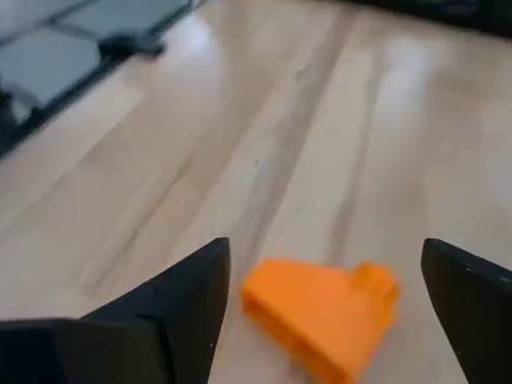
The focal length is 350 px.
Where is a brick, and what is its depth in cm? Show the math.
Pixel: (321, 313)
Endpoints: (248, 318), (390, 325)
Span in the image = √((390 − 248)² + (325 − 318)²) = 142 px
True span ≈ 7.0 cm
Depth = focal length × true span / span in the image = 350 × 7.0 / 142 = 17.3 cm
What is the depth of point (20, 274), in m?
0.180
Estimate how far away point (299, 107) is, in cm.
30.6
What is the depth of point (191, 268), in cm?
8.2
